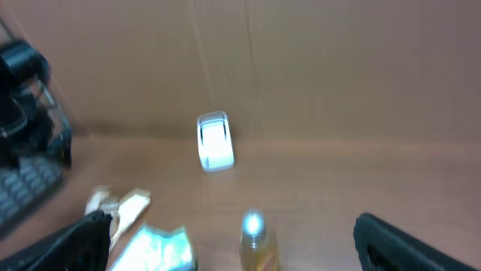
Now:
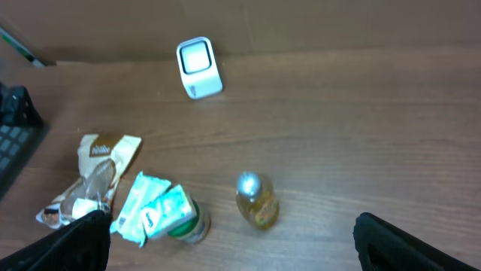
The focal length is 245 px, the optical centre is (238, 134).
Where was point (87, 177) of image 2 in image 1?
hidden
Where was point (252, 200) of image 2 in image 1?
[254, 246]
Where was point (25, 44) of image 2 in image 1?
[70, 117]
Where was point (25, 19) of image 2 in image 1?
[81, 97]
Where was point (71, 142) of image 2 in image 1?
[82, 198]
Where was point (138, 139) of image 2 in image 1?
[147, 200]
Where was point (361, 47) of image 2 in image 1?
[359, 139]
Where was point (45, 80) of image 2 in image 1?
[75, 146]
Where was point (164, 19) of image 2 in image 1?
[192, 104]
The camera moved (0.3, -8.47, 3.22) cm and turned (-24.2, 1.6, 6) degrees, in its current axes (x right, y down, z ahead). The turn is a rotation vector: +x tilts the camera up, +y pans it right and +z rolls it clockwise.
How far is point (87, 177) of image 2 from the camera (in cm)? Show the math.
Match in image 1: hidden, so can't triangulate
Estimated depth ≈ 52.6 cm
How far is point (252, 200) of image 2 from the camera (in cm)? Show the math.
Match in image 1: (254, 246)
Lens distortion: small
With the camera's turn undone = (254, 246) rotated by (24.2, -1.6, -6) degrees = (251, 134)
Shift in y = 134 - 200 = -66 px
Pixels from centre = 134 - 134 = 0 px
Depth = (focal length * move down - pixels from centre * move ahead) / shift = (245 * (-8.47) - 0 * 3.22) / (-66) = (-2075.15 - 0) / (-66) = -2075.15 / (-66) = 31.4 cm
